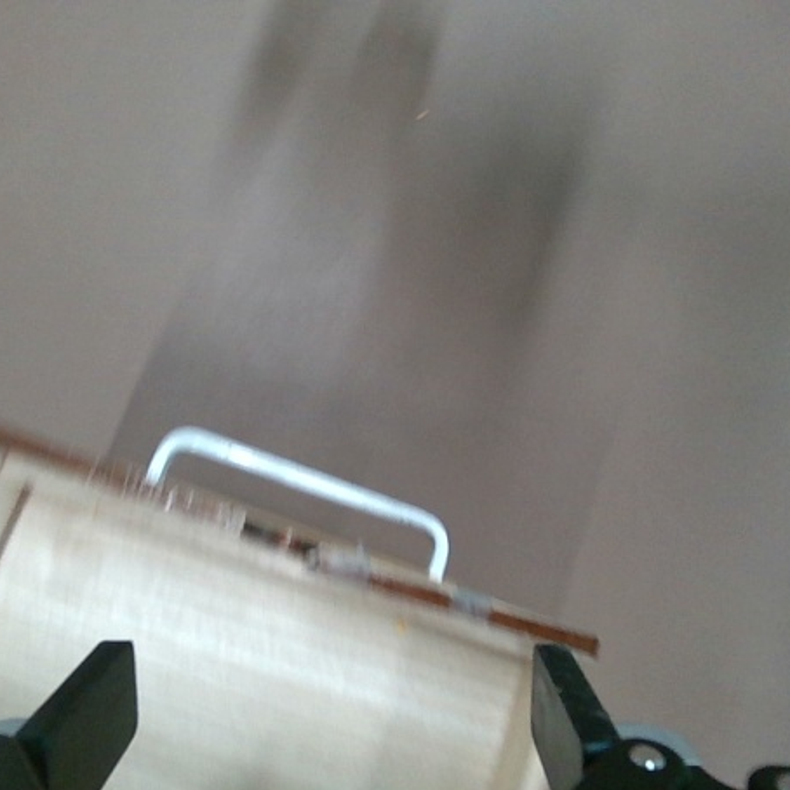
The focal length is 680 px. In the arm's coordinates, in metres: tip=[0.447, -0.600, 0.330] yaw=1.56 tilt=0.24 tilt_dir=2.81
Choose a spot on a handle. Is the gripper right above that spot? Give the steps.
Handle: pixel (199, 442)
Spot straight below the gripper: (330, 590)
Error right in the picture: about -0.094 m
Error up in the picture: about 0.099 m
Picture right, in the arm's axes = (cos(yaw), sin(yaw)) = (cos(1.56), sin(1.56)) = (0.011, 1.000)
Picture up, in the arm's axes = (-sin(yaw), cos(yaw)) = (-1.000, 0.011)
Move = error right * picture right + error up * picture up = -0.094 * (0.011, 1.000) + 0.099 * (-1.000, 0.011) = (-0.100, -0.093) m
Goal = tip + move = (0.447, -0.600) + (-0.100, -0.093) = (0.347, -0.693) m
Distance to move = sqrt((-0.100)^2 + (-0.093)^2) = 0.137 m
Lined up (within 0.02 m)? 0.137 >= 0.02, so no
